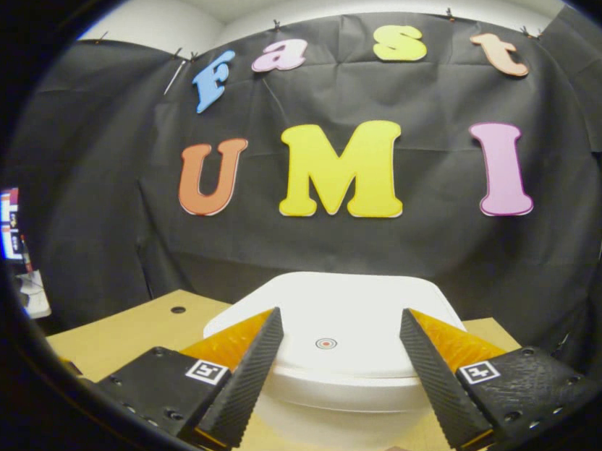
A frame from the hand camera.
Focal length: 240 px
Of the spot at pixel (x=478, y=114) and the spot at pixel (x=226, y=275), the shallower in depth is the spot at pixel (x=478, y=114).
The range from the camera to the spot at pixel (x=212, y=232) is 76.0 cm.
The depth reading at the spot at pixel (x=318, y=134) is 62.3 cm.
